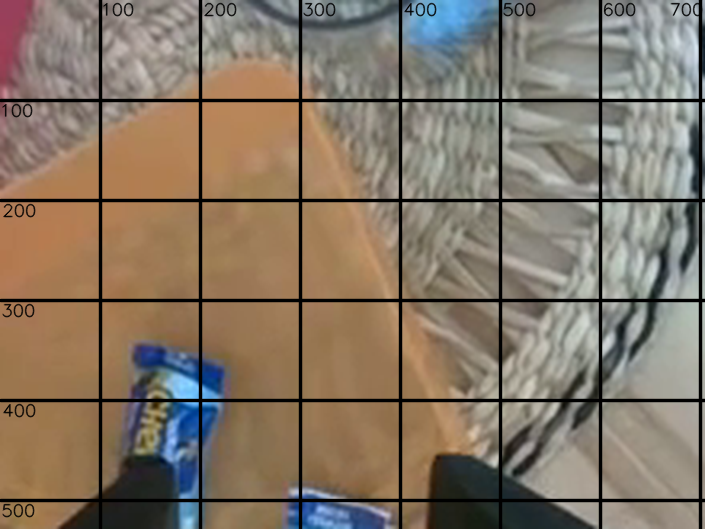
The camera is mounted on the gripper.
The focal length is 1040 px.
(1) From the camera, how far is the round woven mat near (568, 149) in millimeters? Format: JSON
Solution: {"value_mm": 340}
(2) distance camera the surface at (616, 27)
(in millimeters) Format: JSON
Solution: {"value_mm": 338}
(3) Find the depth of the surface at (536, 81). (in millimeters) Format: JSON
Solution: {"value_mm": 342}
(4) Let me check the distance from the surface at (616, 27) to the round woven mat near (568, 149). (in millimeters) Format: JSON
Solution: {"value_mm": 39}
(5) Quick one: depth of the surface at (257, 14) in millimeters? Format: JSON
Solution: {"value_mm": 362}
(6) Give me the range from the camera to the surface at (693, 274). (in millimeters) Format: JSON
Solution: {"value_mm": 332}
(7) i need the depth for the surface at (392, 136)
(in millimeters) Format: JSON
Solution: {"value_mm": 350}
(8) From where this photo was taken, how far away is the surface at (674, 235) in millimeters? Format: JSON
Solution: {"value_mm": 329}
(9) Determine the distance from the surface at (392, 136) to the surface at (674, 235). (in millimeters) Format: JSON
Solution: {"value_mm": 93}
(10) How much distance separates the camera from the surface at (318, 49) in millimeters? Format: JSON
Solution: {"value_mm": 356}
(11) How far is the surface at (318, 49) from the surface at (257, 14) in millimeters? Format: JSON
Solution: {"value_mm": 26}
